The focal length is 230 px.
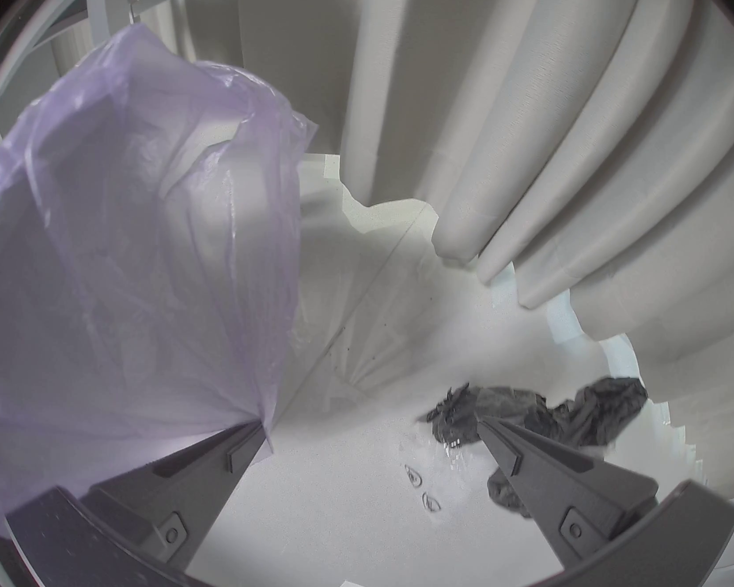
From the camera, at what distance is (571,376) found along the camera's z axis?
0.257 meters

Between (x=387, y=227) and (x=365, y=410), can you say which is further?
(x=387, y=227)

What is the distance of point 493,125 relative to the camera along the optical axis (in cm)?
16.1

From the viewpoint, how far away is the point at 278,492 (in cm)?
16.4

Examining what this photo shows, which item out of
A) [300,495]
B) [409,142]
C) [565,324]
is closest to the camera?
[300,495]

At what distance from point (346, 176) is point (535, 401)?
0.328 meters

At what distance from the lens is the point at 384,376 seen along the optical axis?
0.760 feet

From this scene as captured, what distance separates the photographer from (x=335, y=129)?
323mm

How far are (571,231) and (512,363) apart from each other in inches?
6.88

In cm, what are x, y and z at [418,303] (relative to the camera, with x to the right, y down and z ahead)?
(6.4, 1.2, 27.7)

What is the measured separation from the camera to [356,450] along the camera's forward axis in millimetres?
193

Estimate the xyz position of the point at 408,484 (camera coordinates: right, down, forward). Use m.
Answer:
(0.041, 0.190, 0.180)

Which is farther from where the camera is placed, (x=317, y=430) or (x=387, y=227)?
(x=387, y=227)

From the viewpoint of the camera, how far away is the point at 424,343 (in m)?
0.254

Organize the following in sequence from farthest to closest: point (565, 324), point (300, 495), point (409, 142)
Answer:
point (565, 324) → point (409, 142) → point (300, 495)

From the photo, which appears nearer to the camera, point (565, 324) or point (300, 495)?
point (300, 495)

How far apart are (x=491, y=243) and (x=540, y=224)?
0.205ft

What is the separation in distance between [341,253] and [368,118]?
16.4cm

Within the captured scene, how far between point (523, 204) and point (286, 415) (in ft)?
1.018

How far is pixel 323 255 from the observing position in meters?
0.293

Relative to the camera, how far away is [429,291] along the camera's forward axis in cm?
28.7

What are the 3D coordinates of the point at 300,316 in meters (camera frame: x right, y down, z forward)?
(-0.076, 0.025, 0.252)

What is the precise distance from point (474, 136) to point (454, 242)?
12.5 cm
